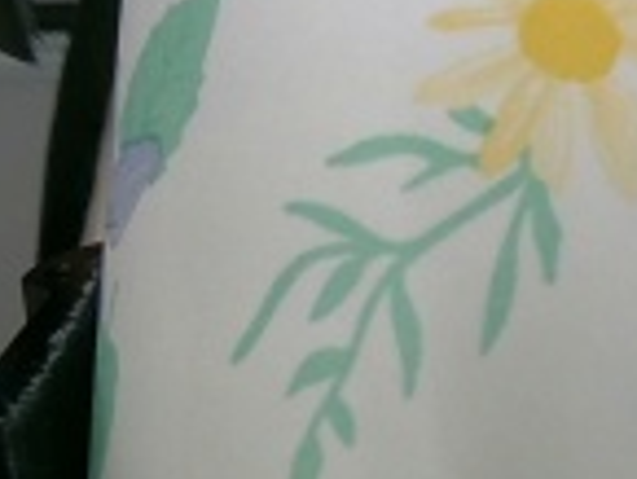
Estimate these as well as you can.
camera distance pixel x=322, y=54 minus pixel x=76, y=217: -23.5 cm.
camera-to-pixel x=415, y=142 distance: 6.4 cm.
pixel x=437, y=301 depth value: 5.9 cm.
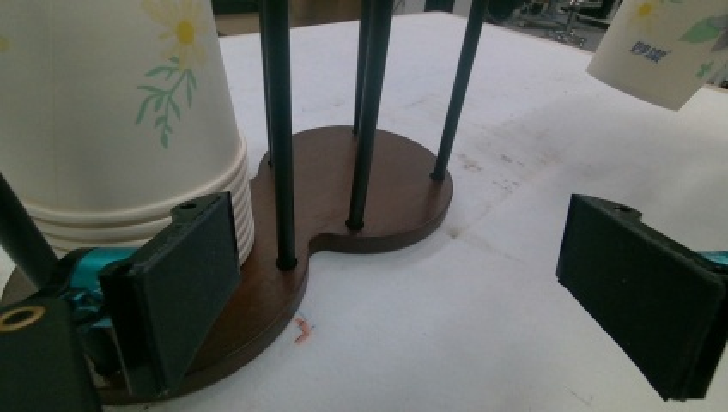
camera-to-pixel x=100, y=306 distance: 6.6 cm.
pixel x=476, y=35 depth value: 15.9 cm.
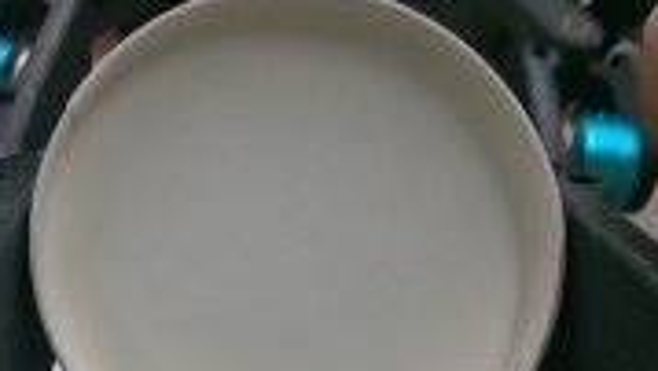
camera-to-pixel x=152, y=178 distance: 8.0 cm.
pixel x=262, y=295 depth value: 8.1 cm.
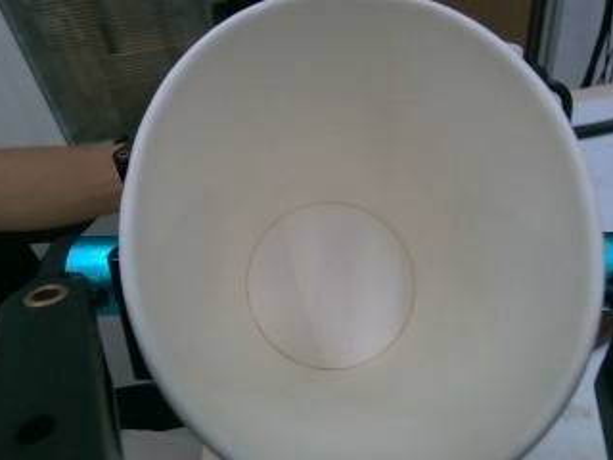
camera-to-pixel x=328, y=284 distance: 11.4 cm.
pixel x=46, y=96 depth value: 227.1 cm.
